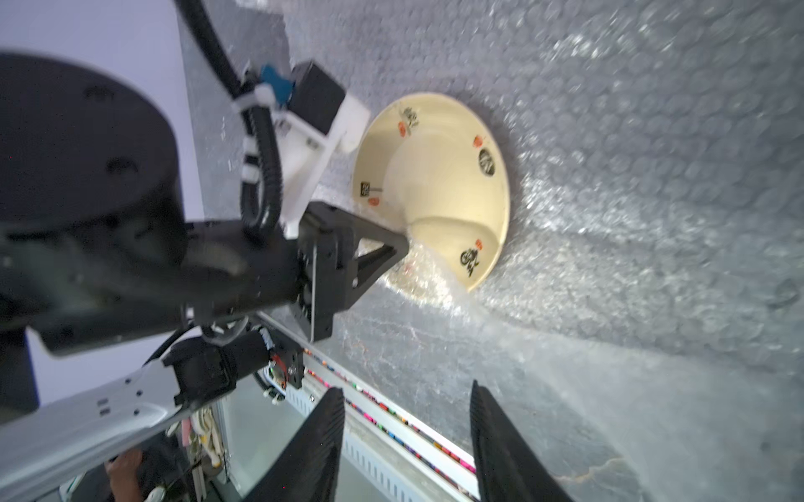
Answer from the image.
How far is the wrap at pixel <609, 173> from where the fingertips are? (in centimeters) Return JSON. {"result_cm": 16.0}
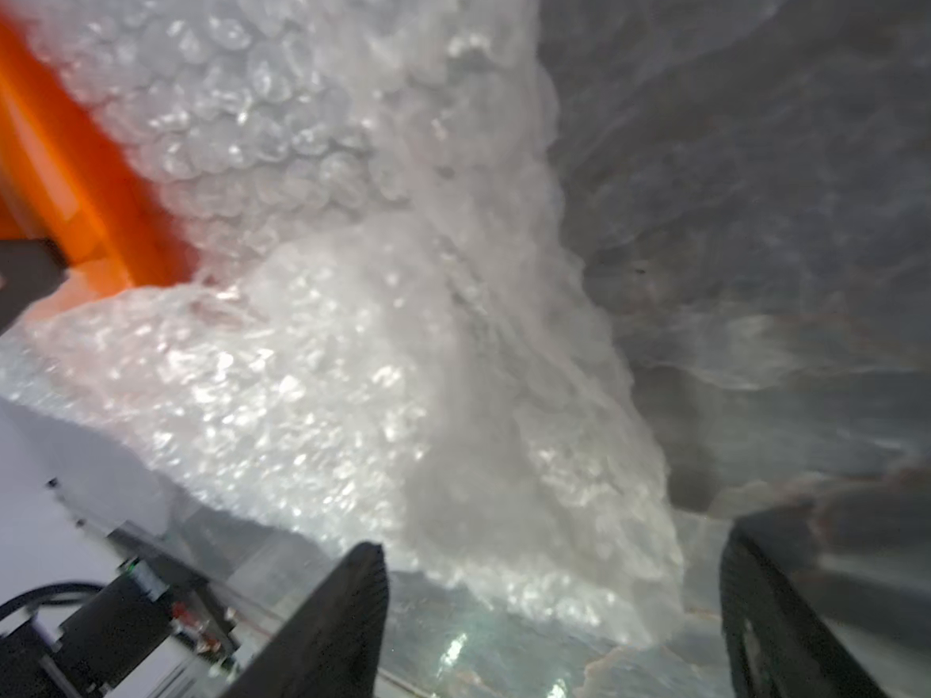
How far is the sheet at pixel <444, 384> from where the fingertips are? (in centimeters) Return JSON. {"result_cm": 3.8}
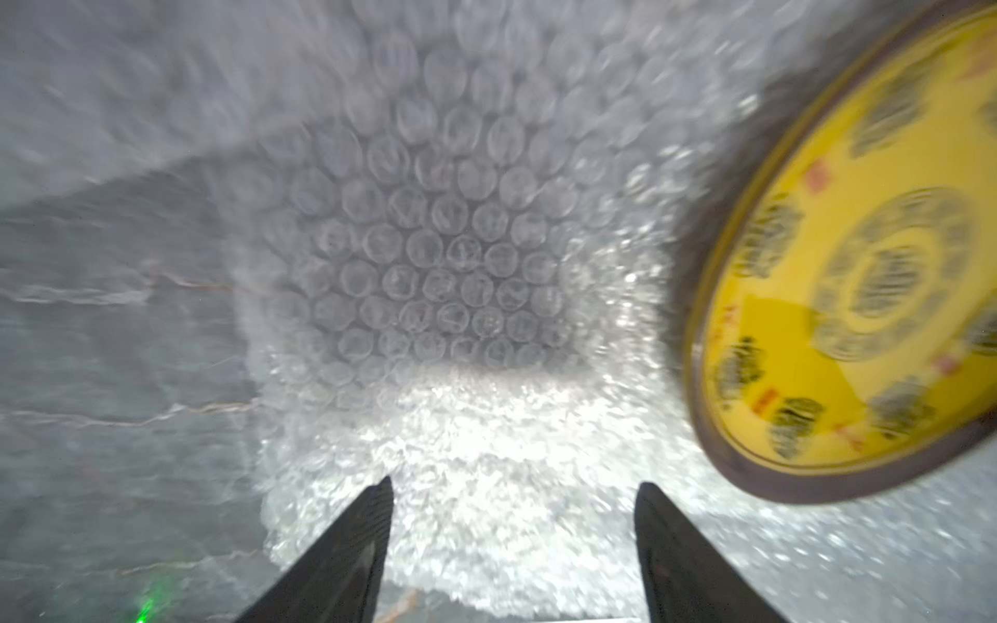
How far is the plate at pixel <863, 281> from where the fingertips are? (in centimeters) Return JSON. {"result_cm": 12.8}
